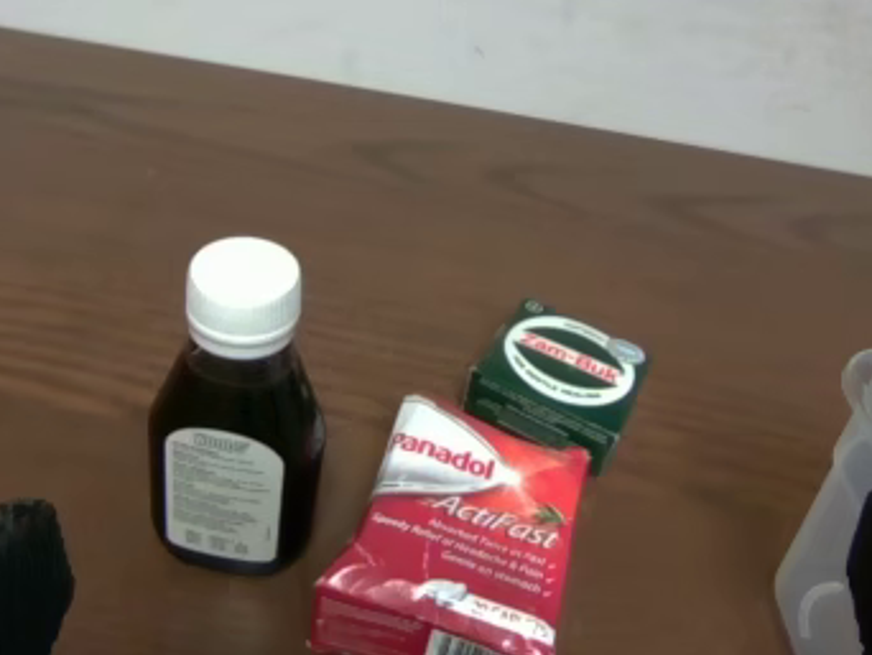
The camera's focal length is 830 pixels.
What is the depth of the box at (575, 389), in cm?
32.5
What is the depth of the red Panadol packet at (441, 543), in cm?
24.5
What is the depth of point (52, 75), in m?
0.549
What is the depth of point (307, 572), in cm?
27.3
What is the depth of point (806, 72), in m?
0.587
